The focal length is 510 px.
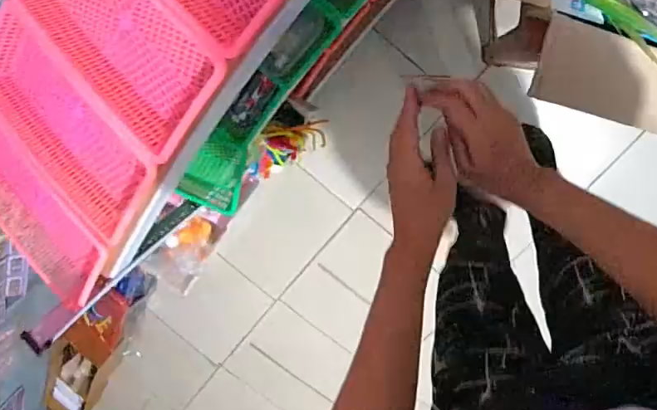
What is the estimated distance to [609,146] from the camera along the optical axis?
1.094 m

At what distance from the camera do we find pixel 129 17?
0.508 m

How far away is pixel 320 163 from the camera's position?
1388mm

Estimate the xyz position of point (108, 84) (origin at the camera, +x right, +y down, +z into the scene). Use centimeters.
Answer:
(-24.8, -12.4, 51.8)

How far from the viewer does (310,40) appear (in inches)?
29.11

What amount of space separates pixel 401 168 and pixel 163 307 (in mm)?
1323

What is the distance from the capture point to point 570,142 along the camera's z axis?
113.5cm

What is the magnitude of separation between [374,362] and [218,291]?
117.5cm

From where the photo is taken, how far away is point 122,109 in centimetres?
52.2

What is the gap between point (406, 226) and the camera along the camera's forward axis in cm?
48.6

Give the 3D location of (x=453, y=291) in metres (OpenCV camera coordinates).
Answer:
(0.187, 0.133, 0.761)

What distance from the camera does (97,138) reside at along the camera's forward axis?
22.78 inches

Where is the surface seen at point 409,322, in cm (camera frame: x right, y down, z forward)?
(7.4, 11.1, 47.0)

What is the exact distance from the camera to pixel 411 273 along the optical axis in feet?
1.565
